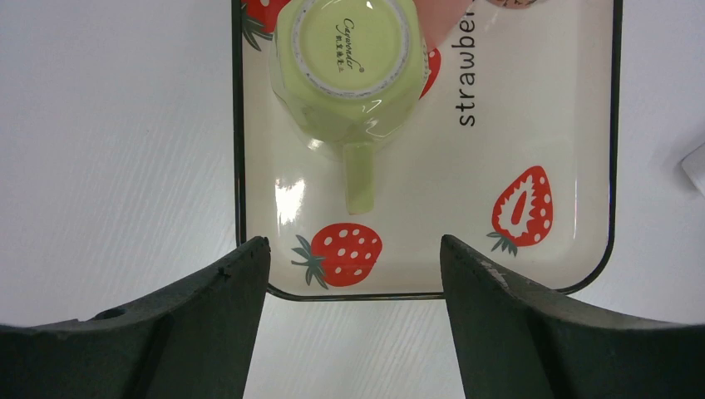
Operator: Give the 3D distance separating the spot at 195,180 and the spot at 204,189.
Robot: About 0.3 in
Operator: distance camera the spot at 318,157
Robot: About 10.0 in
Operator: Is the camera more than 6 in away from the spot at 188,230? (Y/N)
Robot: Y
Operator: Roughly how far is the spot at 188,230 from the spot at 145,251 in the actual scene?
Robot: About 1.3 in
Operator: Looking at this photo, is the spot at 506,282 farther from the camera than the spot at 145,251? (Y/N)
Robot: N
